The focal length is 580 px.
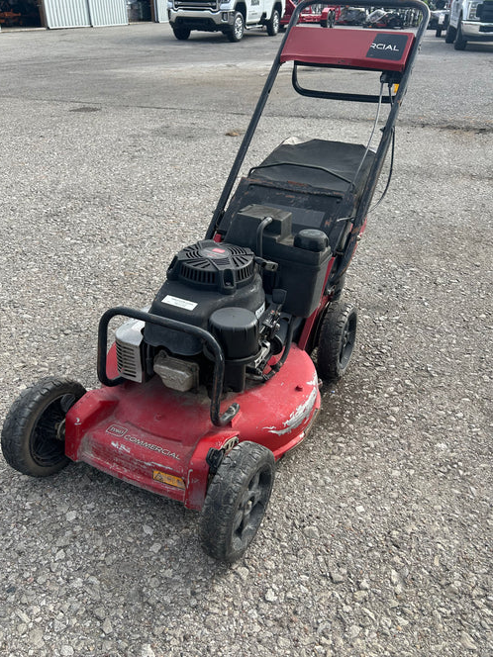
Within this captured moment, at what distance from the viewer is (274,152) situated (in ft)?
12.8

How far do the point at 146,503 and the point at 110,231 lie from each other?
3.26 meters

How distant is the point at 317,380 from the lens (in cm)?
292

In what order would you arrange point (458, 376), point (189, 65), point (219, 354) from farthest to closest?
point (189, 65)
point (458, 376)
point (219, 354)

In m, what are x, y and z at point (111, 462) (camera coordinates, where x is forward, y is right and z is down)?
(2.47, -0.57, 0.57)

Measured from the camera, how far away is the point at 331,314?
10.8 feet

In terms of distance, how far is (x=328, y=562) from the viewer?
2.37m

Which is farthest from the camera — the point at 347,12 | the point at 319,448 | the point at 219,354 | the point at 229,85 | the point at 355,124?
the point at 347,12

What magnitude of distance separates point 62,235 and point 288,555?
12.3 feet

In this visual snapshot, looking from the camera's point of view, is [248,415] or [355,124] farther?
[355,124]

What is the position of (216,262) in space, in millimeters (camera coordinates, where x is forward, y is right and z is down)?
(2478, -129, -282)

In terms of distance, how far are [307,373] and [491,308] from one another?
2.09m

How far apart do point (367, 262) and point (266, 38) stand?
1708 cm

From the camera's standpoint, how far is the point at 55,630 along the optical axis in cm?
207

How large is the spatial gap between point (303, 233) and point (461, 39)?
16.2 metres

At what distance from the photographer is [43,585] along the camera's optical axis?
222 cm

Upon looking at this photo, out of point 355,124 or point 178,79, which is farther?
point 178,79

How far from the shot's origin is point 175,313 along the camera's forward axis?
2.36 m

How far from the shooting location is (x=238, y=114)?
911 centimetres

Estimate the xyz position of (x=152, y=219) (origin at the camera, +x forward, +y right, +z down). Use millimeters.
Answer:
(5525, -893, -1045)

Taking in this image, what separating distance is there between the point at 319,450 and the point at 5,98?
951 cm

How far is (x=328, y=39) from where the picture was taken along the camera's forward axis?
3544 millimetres
